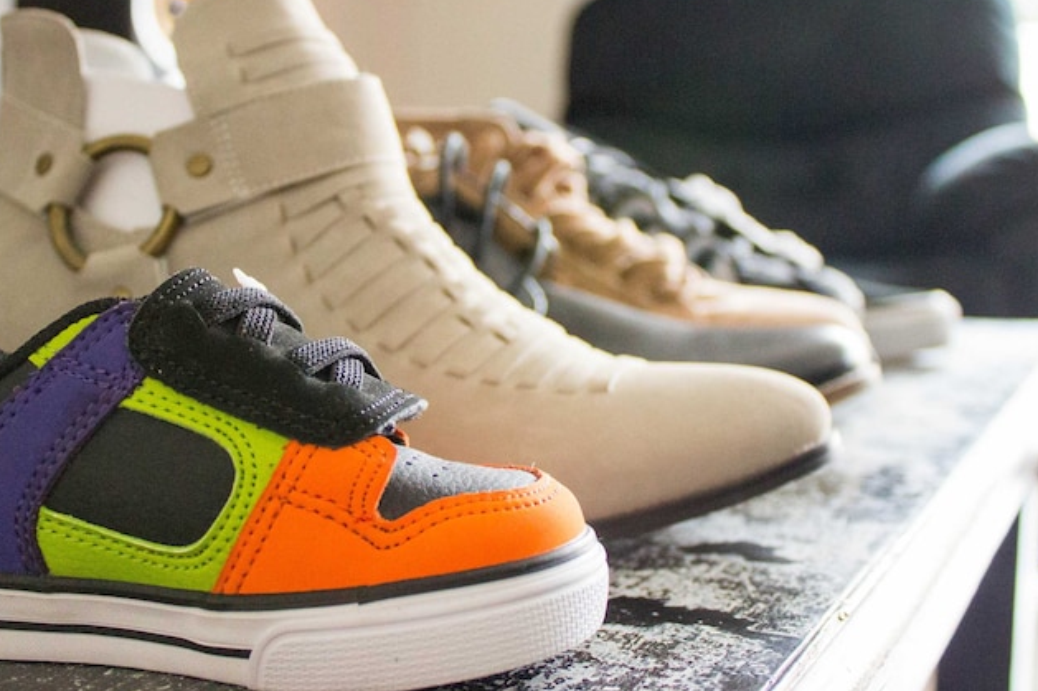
Q: Which is closest to the camera between the colorful child sneaker at 187,507 and the beige high-top sneaker at 345,258?
(A) the beige high-top sneaker
(B) the colorful child sneaker
A: B
Q: What would you say the width of the brass ring buckle at 65,211 is?
(A) 0.025 m
(B) 0.041 m
A: B
Q: I want to know how far the white rubber sole at 240,639 is from the camera.
(A) 0.320 m
(B) 1.431 m
(C) 0.676 m
(D) 0.151 m
A: A
